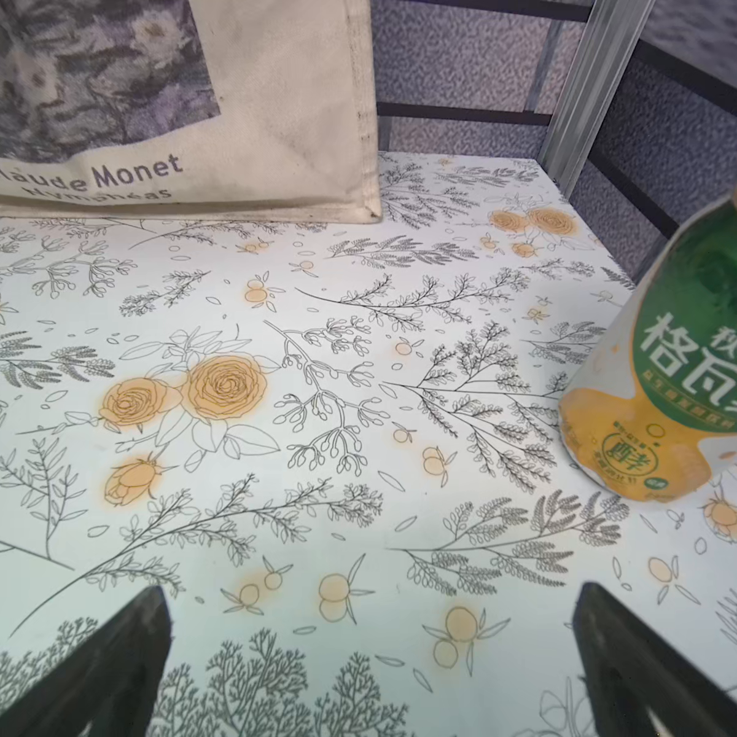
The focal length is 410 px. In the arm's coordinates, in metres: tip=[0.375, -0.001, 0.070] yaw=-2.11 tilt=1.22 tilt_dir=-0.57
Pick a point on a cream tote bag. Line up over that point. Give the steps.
Cream tote bag: pixel (23, 109)
Spot straight below the gripper: (352, 662)
Error right in the picture ≈ -0.171 m
Error up in the picture ≈ 0.194 m
Picture right, in the arm's axes = (cos(yaw), sin(yaw)) = (cos(-2.11), sin(-2.11)) = (-0.513, -0.858)
Picture up, in the arm's axes = (-sin(yaw), cos(yaw)) = (0.858, -0.513)
Move = error right × picture right + error up × picture up = -0.171 × (-0.513, -0.858) + 0.194 × (0.858, -0.513) = (0.254, 0.047) m
Target = tip + move = (0.375, -0.001) + (0.254, 0.047) = (0.629, 0.046) m
Length of the move = √(0.254² + 0.047²) = 0.258 m
Lined up to begin with (within 0.02 m)? 0.258 ≥ 0.02, so no
